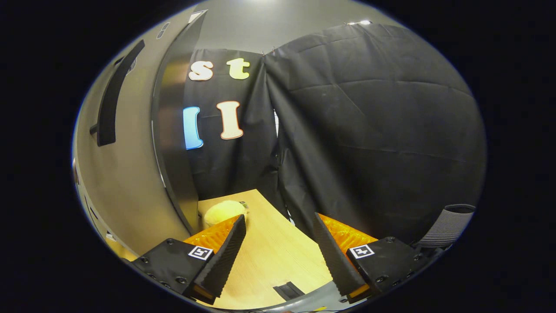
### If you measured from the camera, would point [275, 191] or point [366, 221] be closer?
point [366, 221]

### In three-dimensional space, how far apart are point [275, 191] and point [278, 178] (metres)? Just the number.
0.136

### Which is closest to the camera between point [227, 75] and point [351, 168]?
point [351, 168]

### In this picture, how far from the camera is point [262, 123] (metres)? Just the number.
1.026

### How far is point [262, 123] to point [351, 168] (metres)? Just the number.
0.725

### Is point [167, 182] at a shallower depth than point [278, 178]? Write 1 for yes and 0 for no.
1

